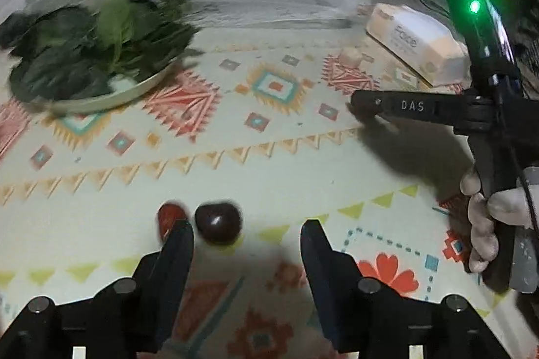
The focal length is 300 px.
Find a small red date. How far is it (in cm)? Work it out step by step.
Pixel: (172, 211)
Edge pixels: (158, 229), (182, 205)
Size in the image = √((182 - 158)² + (229 - 205)²) = 34 px
Actual size ≈ 2.0 cm
Depth = focal length × actual size / size in the image = 300 × 2.0 / 34 = 17.6 cm
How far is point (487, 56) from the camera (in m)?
0.132
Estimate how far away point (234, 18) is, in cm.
36.6
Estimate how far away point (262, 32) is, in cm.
36.8
